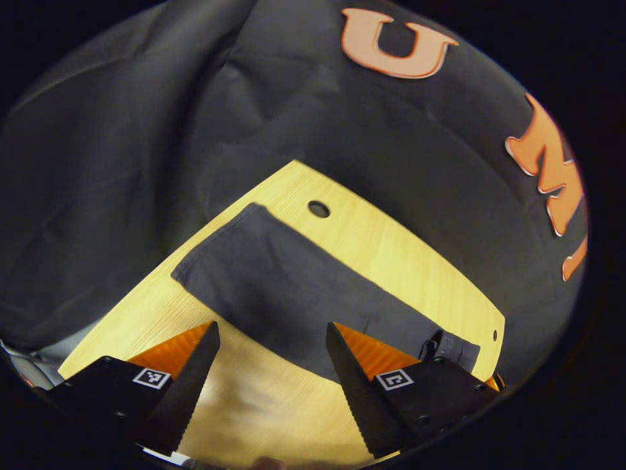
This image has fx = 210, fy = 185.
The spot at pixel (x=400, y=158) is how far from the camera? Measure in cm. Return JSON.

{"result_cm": 41.6}

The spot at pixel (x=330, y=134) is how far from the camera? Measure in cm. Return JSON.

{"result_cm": 42.5}

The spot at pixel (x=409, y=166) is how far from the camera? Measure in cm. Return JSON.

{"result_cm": 42.0}

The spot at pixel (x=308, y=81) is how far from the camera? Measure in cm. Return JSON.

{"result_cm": 32.7}

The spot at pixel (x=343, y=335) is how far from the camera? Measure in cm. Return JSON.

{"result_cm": 12.3}

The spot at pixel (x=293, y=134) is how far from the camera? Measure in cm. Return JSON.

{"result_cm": 43.3}

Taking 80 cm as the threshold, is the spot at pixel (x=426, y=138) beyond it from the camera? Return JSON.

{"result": false}

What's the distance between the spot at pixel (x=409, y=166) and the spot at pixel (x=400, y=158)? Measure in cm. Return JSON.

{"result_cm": 2.9}

